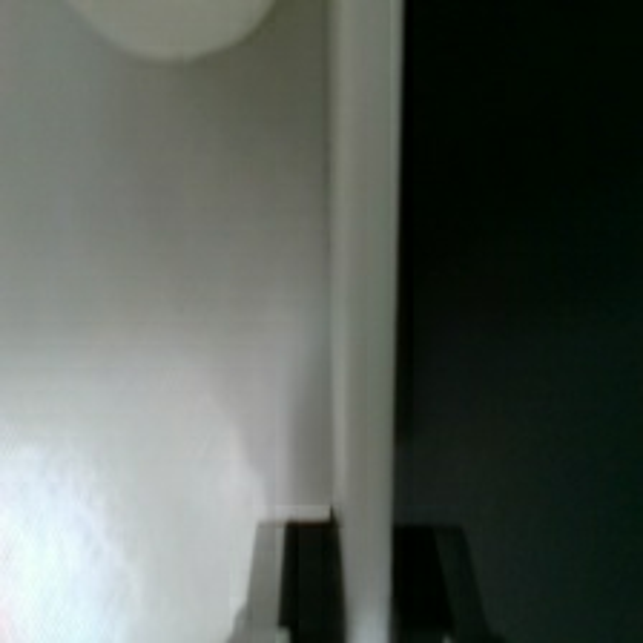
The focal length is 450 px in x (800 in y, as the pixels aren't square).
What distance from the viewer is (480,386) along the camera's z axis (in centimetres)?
12.0
